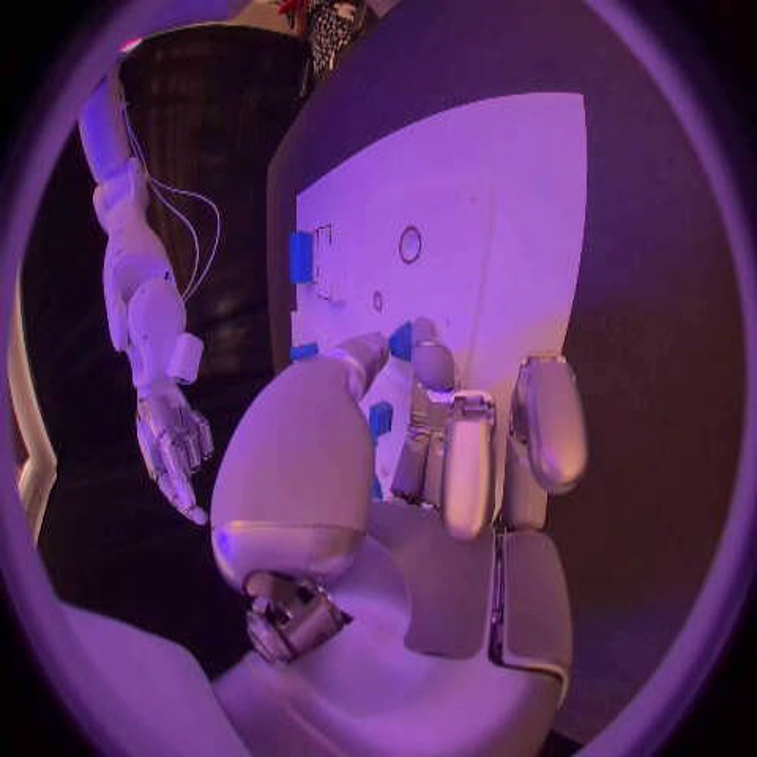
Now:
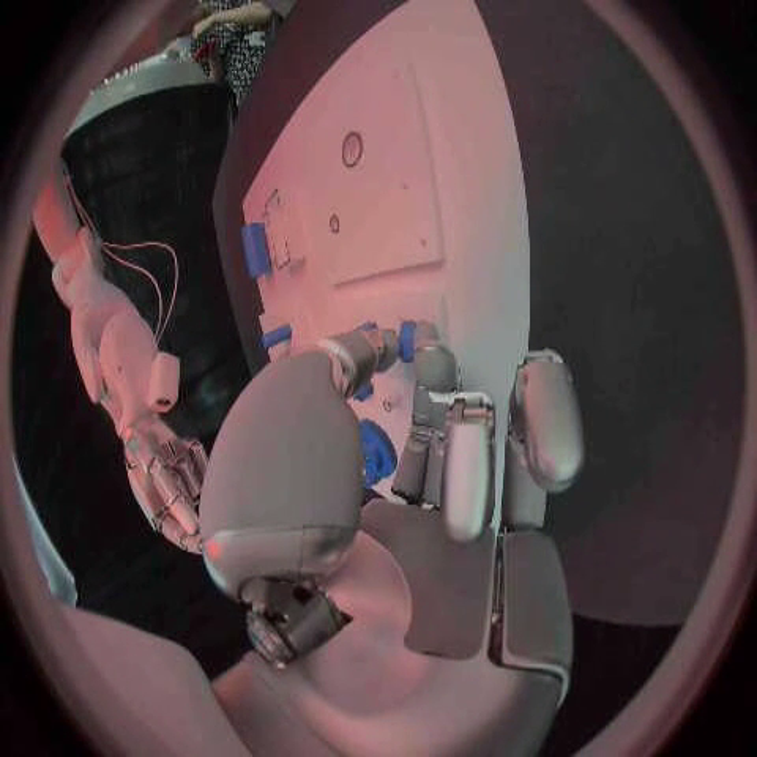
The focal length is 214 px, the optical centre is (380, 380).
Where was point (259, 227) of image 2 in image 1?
[307, 239]
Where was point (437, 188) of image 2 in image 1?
[476, 344]
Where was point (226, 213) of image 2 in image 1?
[279, 191]
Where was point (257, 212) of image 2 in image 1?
[308, 223]
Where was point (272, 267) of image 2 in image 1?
[313, 284]
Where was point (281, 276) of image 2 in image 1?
[320, 302]
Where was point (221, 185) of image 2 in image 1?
[280, 159]
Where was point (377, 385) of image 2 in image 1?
[382, 446]
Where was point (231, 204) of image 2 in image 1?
[286, 186]
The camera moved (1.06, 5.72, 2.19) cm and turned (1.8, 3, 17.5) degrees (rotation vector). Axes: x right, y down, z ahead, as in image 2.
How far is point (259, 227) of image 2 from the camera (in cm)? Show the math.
In image 1: (307, 239)
Lens distortion: too large to triangulate
Depth by eye ≈ 22.3 cm
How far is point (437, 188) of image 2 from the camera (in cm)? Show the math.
In image 1: (476, 344)
Lens distortion: too large to triangulate
Depth by eye ≈ 9.8 cm
